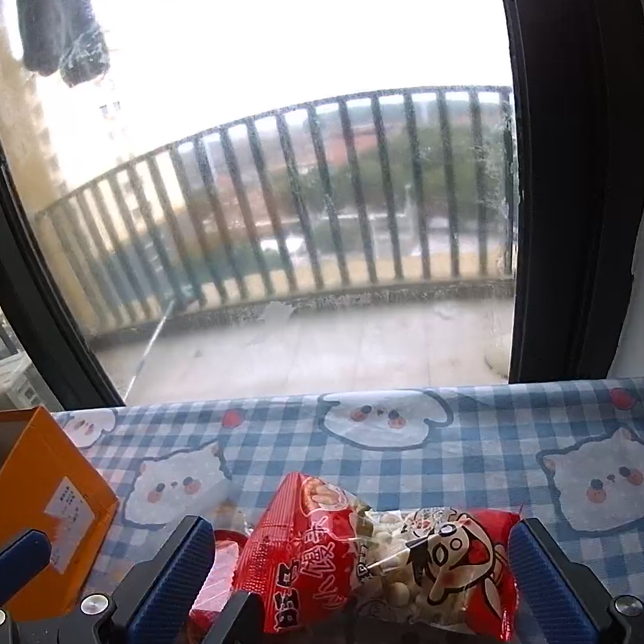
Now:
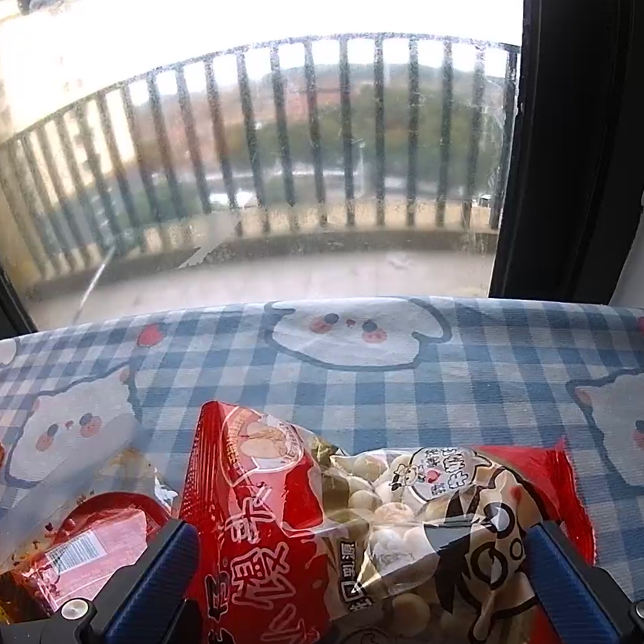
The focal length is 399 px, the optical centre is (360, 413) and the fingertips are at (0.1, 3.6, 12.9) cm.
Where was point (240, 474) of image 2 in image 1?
[310, 510]
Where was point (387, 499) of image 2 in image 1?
[397, 537]
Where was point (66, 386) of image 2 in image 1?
[167, 455]
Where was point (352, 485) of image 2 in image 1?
[376, 527]
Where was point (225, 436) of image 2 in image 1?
[303, 492]
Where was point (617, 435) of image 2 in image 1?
[572, 492]
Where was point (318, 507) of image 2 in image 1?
[353, 531]
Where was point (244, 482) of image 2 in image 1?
[312, 514]
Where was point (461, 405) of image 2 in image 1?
[453, 474]
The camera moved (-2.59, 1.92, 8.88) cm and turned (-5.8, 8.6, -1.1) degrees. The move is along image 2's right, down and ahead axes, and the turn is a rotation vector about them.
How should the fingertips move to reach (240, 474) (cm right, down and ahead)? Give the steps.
Match in image 1: (310, 510)
Lens distortion: small
Corrected for the turn = (310, 510) rotated by (5.8, -8.6, 1.1) degrees = (248, 469)
Disparity in x = 248 − 240 = 8 px, too small to triangulate
Depth ≈ 11.3 cm
Right of the camera = (x − centre x) × depth ÷ focal length = (240 − 360) × 11.3 ÷ 399 = -3.4 cm
Down from the camera = (y − centre y) × depth ÷ focal length = (474 − 413) × 11.3 ÷ 399 = 1.7 cm
Offset = (right, down, depth) − fingertips = (-3.4, 1.7, 11.3) − (0.1, 3.6, 12.9) = (-3.5, -1.9, -1.6) cm
Is that point where the fingertips would close? no
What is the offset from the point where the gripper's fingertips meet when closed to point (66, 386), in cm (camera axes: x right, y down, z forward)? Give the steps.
Match in image 1: (167, 455)
Lens distortion: too large to triangulate
Depth ≈ 20.8 cm
Right of the camera ≈ -19.2 cm
Down from the camera ≈ -1.7 cm
Offset = (right, down, depth) − fingertips = (-19.2, -1.7, 20.8) − (0.1, 3.6, 12.9) = (-19.3, -5.3, 7.9) cm
Is that point where the fingertips would close? no
